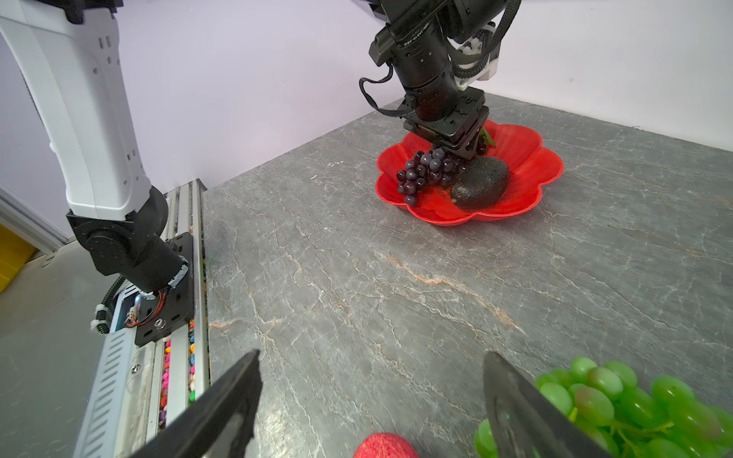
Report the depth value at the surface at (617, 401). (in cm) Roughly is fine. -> 17 cm
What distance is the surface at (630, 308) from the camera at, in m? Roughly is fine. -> 0.24 m
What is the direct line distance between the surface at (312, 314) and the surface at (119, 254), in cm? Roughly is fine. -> 25 cm
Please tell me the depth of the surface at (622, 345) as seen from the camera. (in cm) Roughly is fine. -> 23 cm
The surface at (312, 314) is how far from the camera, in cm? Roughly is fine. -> 31 cm
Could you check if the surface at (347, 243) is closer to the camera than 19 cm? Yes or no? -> no
